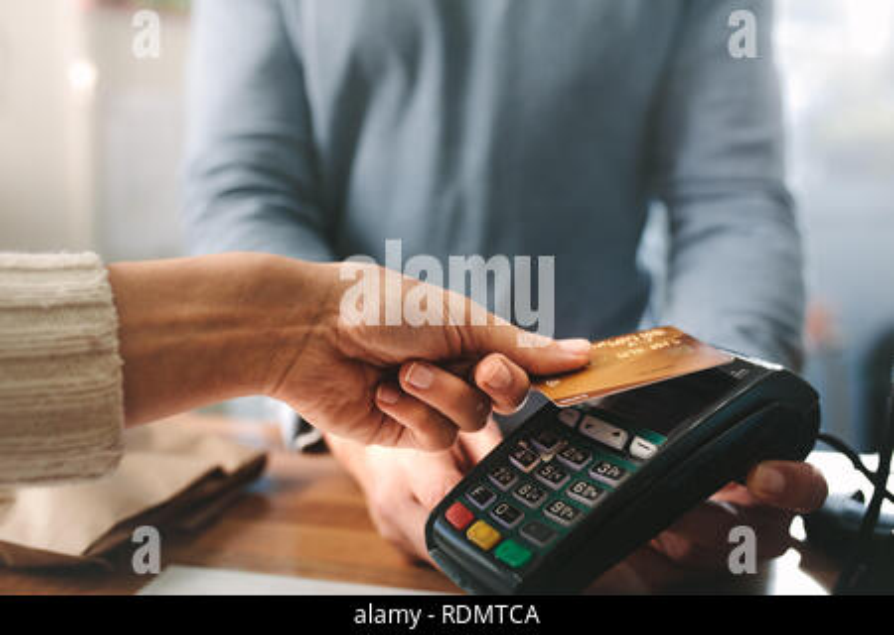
Q1. Give the true size of the gold credit card at pixel [632, 364] along its longest axis. Roughly is fine.
A1. 8 cm

Q2. Determine the length of the card reader keypad at pixel [547, 485]. Roughly is fine.
A2. 8 cm

